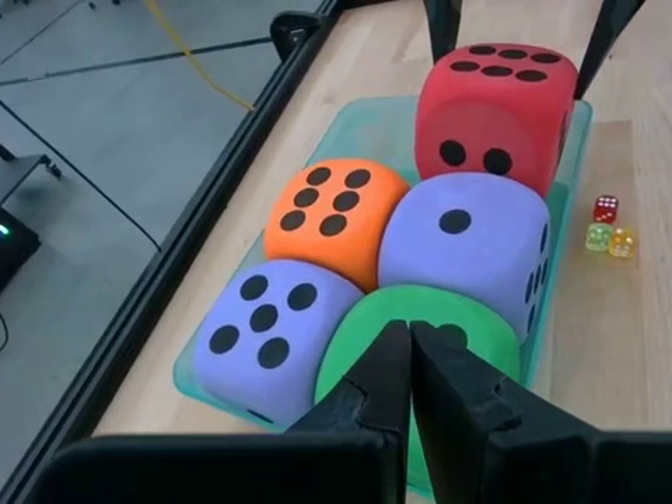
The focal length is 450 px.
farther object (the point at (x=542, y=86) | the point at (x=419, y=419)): point at (x=542, y=86)
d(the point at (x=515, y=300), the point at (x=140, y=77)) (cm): 331.2
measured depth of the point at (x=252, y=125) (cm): 49.2
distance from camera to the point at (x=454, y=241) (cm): 22.0
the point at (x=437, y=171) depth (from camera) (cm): 26.7
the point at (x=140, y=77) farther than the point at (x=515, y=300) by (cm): 280.2
